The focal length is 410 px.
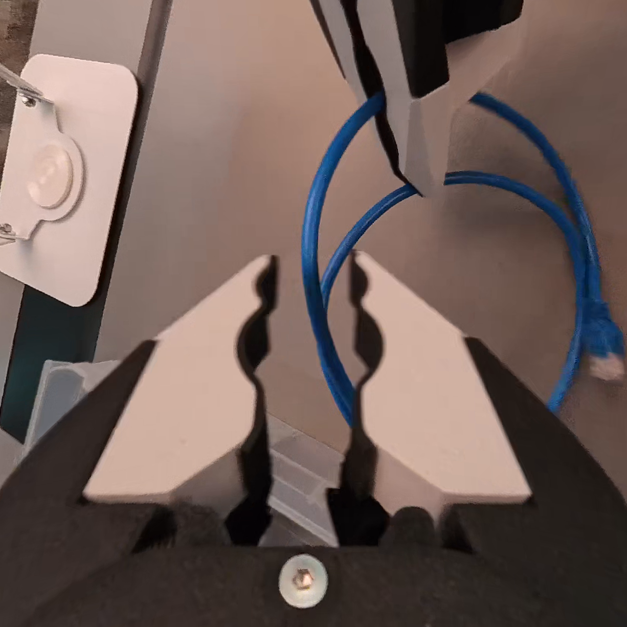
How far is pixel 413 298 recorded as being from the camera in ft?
0.35

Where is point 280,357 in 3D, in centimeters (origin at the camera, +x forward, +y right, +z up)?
(31.5, -2.4, -3.3)

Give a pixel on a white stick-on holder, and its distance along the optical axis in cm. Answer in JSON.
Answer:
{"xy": [64, 175], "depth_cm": 38.3}

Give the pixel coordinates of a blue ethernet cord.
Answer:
[579, 243]

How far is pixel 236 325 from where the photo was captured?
0.329ft

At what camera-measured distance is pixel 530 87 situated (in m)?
0.24

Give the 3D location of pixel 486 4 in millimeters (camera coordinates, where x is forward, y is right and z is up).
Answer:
(130, 57, 102)

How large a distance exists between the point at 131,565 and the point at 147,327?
33.8 cm

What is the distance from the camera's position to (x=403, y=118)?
15.7 centimetres

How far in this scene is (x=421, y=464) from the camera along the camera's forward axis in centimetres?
6.9

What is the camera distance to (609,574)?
5.5cm

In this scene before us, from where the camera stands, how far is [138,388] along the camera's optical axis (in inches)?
3.27

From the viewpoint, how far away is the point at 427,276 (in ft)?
0.88

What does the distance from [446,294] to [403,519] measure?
21.9 centimetres

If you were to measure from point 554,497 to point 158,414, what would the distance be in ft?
0.22
